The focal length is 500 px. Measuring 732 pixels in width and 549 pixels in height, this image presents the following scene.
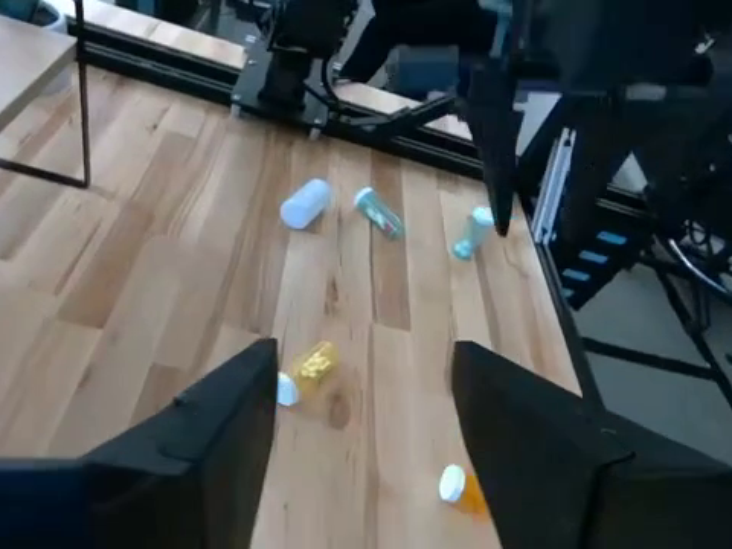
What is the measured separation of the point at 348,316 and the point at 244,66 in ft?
1.39

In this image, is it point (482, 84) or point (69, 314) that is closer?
point (482, 84)

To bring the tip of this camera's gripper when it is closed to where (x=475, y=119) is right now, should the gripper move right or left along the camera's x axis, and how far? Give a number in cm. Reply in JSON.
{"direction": "right", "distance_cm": 5.8}

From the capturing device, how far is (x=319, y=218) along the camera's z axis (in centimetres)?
54.8

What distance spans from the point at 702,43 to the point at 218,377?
0.880ft

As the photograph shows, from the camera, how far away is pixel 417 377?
44.6 centimetres

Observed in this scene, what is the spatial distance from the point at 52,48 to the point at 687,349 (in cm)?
228.3

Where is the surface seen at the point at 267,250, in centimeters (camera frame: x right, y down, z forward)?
(-9.9, -2.4, 48.8)

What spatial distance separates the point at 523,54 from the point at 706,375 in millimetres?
2148

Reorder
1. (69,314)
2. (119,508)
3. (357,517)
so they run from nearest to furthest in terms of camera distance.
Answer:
(119,508) → (357,517) → (69,314)

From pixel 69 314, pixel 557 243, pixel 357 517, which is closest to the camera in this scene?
pixel 357 517

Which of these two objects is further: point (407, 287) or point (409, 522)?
point (407, 287)

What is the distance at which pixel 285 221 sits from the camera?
52.2 centimetres

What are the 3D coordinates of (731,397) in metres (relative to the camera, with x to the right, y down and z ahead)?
(1.357, 0.458, 1.926)

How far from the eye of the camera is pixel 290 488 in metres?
0.34

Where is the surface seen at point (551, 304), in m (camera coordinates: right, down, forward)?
(0.211, 0.034, 0.583)

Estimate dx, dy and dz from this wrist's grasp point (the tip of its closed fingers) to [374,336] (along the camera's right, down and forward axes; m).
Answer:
(0.005, 0.037, 0.351)

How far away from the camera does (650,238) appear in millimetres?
792

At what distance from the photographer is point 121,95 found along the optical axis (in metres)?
0.58

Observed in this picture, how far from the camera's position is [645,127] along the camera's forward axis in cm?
25.8

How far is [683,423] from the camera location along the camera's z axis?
1730mm

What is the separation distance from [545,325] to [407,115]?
31.8 centimetres

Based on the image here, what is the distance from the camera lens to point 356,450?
1.237 ft

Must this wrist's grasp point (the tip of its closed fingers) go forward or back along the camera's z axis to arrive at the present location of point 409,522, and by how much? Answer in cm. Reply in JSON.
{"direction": "forward", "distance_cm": 24.4}

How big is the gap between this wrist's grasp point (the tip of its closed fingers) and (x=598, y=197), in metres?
0.23

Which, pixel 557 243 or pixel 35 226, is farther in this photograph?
pixel 557 243

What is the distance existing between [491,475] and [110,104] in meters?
0.62
